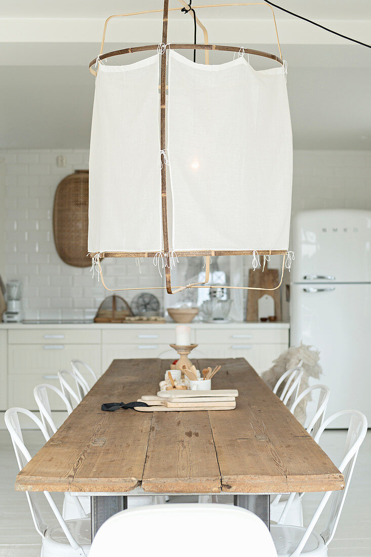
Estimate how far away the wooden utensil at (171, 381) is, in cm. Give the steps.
Opposite edges: (168, 371), (174, 388)
Physical span ≈ 8.2 cm
Apparent span = √((174 - 168)² + (388 - 371)²) = 18 px
Focal length ≈ 580 px
Distance from the camera = focal length · physical span / apparent span = 580 · 8.2 / 18 = 264.2 cm
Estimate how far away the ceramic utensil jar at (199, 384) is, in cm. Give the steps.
Opposite edges: (189, 385), (211, 384)
Physical span ≈ 9.5 cm
Apparent span = √((211 - 189)² + (385 - 384)²) = 22 px
Distance from the camera = focal length · physical span / apparent span = 580 · 9.5 / 22 = 250.5 cm
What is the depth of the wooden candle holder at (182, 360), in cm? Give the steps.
Opposite edges: (181, 345), (181, 372)
Physical span ≈ 13.5 cm
Apparent span = 372 - 345 = 27 px
Distance from the camera = focal length · physical span / apparent span = 580 · 13.5 / 27 = 290.0 cm
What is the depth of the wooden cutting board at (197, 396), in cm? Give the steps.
Opposite edges: (157, 396), (238, 395)
Physical span ≈ 33.9 cm
Apparent span = √((238 - 157)² + (396 - 395)²) = 81 px
Distance from the camera = focal length · physical span / apparent span = 580 · 33.9 / 81 = 242.7 cm
